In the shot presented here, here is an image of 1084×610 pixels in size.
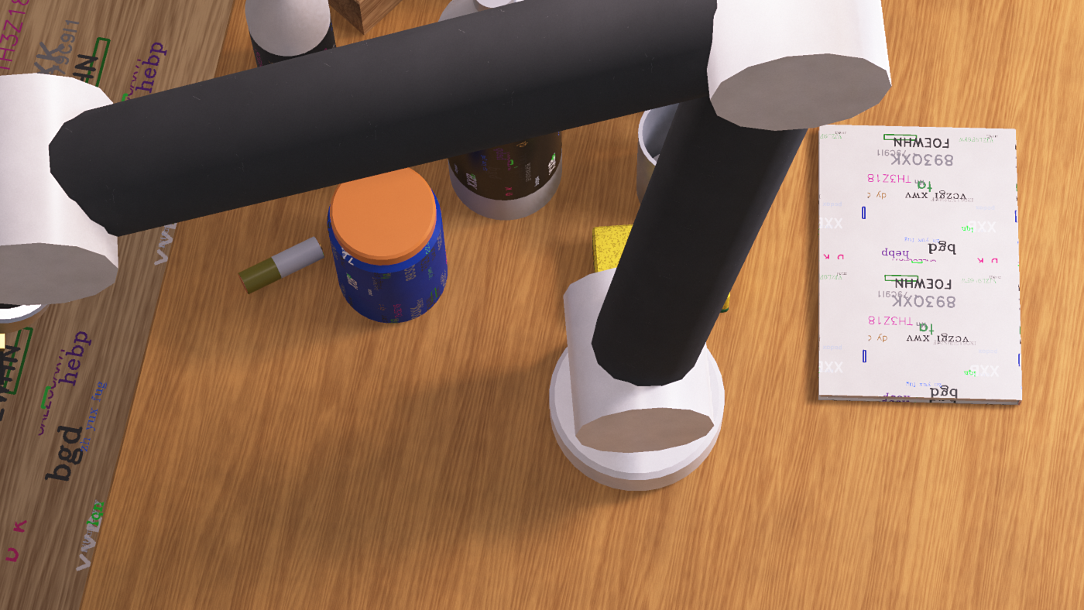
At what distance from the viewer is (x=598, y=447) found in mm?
2274

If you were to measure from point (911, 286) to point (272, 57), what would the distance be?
0.513m

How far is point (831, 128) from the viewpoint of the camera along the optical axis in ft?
7.987

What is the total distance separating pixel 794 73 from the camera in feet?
5.564

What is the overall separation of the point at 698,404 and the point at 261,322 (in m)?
0.375

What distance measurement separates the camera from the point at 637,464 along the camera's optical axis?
2316mm

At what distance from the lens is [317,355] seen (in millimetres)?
2388

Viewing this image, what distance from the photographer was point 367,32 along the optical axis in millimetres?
2483

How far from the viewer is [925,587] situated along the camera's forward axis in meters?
2.316

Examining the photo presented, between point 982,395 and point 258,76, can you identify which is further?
point 982,395

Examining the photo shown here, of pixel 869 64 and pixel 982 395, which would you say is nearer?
pixel 869 64

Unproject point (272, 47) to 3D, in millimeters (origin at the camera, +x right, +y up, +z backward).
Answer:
(-201, 192, -2345)

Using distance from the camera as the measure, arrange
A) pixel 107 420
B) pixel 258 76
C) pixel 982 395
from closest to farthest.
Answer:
pixel 258 76
pixel 982 395
pixel 107 420

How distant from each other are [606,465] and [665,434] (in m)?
0.076

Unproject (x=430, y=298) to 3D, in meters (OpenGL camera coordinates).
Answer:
(-0.085, 0.005, -2.375)

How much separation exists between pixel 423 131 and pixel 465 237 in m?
0.652

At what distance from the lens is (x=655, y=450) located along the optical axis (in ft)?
7.516
